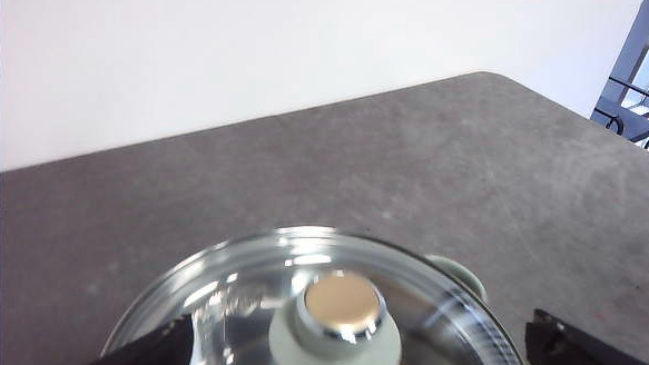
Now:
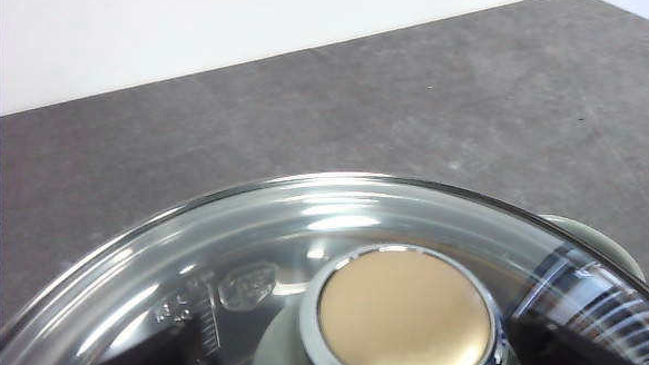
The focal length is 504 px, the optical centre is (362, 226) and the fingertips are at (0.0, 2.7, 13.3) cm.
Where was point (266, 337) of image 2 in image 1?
[274, 319]
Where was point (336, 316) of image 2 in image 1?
[313, 303]
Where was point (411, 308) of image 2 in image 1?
[346, 300]
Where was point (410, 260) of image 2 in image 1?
[347, 280]
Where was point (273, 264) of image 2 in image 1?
[263, 286]
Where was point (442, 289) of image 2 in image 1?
[360, 292]
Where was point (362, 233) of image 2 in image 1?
[324, 266]
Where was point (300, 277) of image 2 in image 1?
[282, 294]
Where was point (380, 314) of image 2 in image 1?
[333, 302]
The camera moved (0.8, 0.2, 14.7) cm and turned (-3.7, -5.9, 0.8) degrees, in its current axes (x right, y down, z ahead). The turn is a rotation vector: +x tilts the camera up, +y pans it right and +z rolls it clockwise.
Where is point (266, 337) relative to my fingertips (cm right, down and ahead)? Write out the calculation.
In image 1: (274, 319)
Lens distortion: small
Without the rotation = (274, 319) rotated by (3.7, 5.9, -0.8) degrees = (328, 286)
Parallax in x = 328 - 266 = 62 px
Pixels from centre = 328 - 362 = -34 px
Depth = (focal length * move right - pixels from centre * move ahead) / parallax = (504 * 0.8 - (-34) * 14.7) / 62 = (403.2 - (-499.8)) / 62 = 903 / 62 = 14.6 cm
Right of the camera = (x - centre x) * depth / focal length = (266 - 362) * 14.6 / 504 = -2.8 cm
Down from the camera = (y - centre y) * depth / focal length = (337 - 226) * 14.6 / 504 = 3.2 cm
From the fingertips = (right, down, depth) - fingertips = (-2.8, 3.2, 14.6) - (0.0, 2.7, 13.3) = (-2.8, 0.5, 1.3) cm
Between the fingers? maybe
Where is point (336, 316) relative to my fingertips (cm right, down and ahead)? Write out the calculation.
In image 1: (313, 303)
Lens distortion: small
Without the rotation = (313, 303) rotated by (3.7, 5.9, -0.8) degrees = (366, 270)
Parallax in y = 270 - 316 = -46 px
Pixels from centre = 270 - 226 = 44 px
Depth = (focal length * move down - pixels from centre * move ahead) / parallax = (504 * 0.2 - 44 * 14.7) / (-46) = (100.8 - 646.8) / (-46) = -546 / (-46) = 11.9 cm
Right of the camera = (x - centre x) * depth / focal length = (336 - 362) * 11.9 / 504 = -0.6 cm
Down from the camera = (y - centre y) * depth / focal length = (316 - 226) * 11.9 / 504 = 2.1 cm
From the fingertips = (right, down, depth) - fingertips = (-0.6, 2.1, 11.9) - (0.0, 2.7, 13.3) = (-0.6, -0.6, -1.4) cm
Between the fingers? maybe
